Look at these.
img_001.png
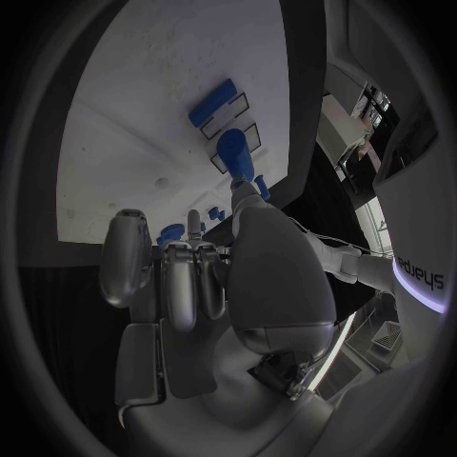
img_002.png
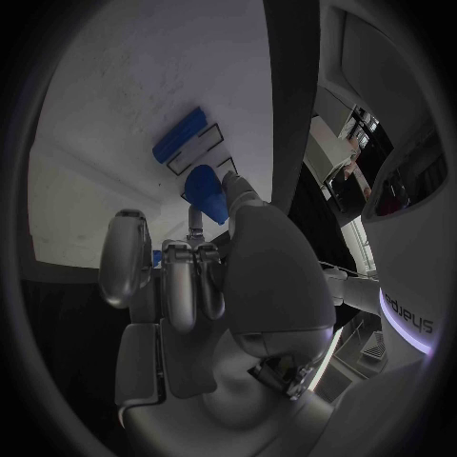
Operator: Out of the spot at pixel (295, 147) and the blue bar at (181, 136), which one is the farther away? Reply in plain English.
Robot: Of the spot at pixel (295, 147) and the blue bar at (181, 136), the one with the larger depth is the spot at pixel (295, 147).
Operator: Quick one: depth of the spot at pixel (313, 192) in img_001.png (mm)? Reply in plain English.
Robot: The spot at pixel (313, 192) in img_001.png appears at a camera distance of 1116 millimetres.
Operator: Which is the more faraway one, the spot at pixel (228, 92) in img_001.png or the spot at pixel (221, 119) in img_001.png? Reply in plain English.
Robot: Ranking the spot at pixel (228, 92) in img_001.png and the spot at pixel (221, 119) in img_001.png by depth, the farther comes out as the spot at pixel (221, 119) in img_001.png.
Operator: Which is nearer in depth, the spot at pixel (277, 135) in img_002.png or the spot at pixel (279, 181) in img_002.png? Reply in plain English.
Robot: Of the spot at pixel (277, 135) in img_002.png and the spot at pixel (279, 181) in img_002.png, the one in front from the camera's view is the spot at pixel (277, 135) in img_002.png.
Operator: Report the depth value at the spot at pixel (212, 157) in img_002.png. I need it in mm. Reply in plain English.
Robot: The spot at pixel (212, 157) in img_002.png lies at roughly 126 millimetres from the camera.
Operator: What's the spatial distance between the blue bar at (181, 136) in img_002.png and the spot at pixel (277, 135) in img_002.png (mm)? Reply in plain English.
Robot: As the crow flies, the blue bar at (181, 136) in img_002.png to the spot at pixel (277, 135) in img_002.png is 122 millimetres.
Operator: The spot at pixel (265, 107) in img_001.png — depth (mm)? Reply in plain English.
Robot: The camera depth at the spot at pixel (265, 107) in img_001.png is 128 millimetres.
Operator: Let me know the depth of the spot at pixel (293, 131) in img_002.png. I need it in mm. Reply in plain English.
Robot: The spot at pixel (293, 131) in img_002.png sits 147 millimetres from the camera.
